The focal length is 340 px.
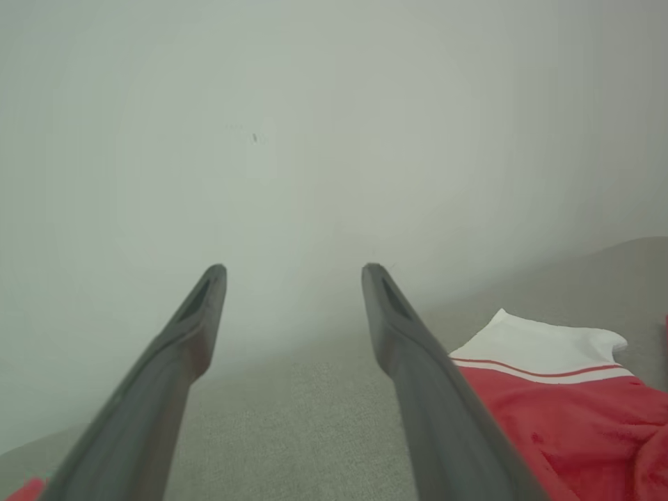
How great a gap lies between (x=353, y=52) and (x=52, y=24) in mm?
359

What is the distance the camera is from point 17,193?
35.8cm

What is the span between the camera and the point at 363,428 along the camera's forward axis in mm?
290

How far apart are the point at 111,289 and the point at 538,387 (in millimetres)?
497

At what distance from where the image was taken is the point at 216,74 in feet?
1.34

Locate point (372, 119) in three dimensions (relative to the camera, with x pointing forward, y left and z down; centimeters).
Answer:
(50.0, -5.5, -18.7)

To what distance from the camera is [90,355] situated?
438 mm

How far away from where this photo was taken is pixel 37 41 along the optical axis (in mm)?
332

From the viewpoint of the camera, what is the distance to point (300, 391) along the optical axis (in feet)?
1.11

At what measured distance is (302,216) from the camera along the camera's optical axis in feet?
1.64

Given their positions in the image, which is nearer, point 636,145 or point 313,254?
point 313,254

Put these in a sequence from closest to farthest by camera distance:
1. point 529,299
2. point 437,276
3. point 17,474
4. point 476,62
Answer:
point 17,474, point 529,299, point 476,62, point 437,276

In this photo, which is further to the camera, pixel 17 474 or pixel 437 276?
pixel 437 276

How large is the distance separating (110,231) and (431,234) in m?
0.49

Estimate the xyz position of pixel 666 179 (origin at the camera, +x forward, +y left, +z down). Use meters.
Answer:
(0.780, -0.711, -0.153)

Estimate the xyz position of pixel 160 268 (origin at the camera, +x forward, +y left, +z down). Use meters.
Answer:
(0.444, 0.241, 0.025)

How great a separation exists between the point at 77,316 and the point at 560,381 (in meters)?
0.56

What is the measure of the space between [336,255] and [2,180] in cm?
45.0

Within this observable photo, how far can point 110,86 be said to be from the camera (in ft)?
1.21

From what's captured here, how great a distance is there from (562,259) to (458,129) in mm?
380

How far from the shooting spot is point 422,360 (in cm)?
7.6

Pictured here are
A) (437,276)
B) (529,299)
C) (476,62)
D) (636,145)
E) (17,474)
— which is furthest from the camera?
(636,145)

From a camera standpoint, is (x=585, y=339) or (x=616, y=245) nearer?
(x=585, y=339)
